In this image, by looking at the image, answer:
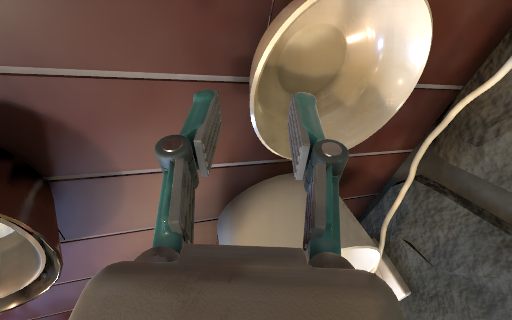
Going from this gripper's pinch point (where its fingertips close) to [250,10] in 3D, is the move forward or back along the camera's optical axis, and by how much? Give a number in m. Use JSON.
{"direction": "forward", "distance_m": 0.022}

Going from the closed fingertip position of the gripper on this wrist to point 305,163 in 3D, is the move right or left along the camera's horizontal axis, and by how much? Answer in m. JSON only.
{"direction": "right", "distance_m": 0.024}

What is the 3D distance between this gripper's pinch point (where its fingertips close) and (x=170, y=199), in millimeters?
67

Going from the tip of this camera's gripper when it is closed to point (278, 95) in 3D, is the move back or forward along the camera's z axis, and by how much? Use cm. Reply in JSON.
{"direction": "forward", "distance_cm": 6.0}

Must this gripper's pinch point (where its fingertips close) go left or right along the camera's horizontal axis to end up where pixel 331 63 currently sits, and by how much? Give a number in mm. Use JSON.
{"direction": "right", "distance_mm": 61}

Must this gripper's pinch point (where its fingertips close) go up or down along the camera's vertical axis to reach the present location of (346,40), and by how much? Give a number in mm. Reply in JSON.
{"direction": "up", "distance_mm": 69}

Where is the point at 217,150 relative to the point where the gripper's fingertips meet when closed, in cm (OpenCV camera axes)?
(-3.5, 1.1, 9.6)

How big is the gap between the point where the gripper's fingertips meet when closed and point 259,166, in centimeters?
13.2

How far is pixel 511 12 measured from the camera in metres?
0.220

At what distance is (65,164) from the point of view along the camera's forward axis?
194 millimetres

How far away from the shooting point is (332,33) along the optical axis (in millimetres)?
177

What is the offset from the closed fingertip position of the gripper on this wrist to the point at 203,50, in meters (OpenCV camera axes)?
(-0.034, -0.054, 0.031)

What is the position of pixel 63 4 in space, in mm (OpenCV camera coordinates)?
(-101, -82, 129)

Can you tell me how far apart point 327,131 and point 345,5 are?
0.092 m

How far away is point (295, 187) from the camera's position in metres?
0.272

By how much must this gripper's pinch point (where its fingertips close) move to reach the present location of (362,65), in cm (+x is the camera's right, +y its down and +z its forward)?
(8.5, -5.5, 6.0)

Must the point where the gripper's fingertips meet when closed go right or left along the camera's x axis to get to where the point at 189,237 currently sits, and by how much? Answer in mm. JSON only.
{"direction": "left", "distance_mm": 23}

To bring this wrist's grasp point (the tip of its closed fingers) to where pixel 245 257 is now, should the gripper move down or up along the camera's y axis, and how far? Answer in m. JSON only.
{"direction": "down", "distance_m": 0.044}

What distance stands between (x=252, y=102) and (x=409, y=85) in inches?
4.66

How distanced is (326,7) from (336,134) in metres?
0.095
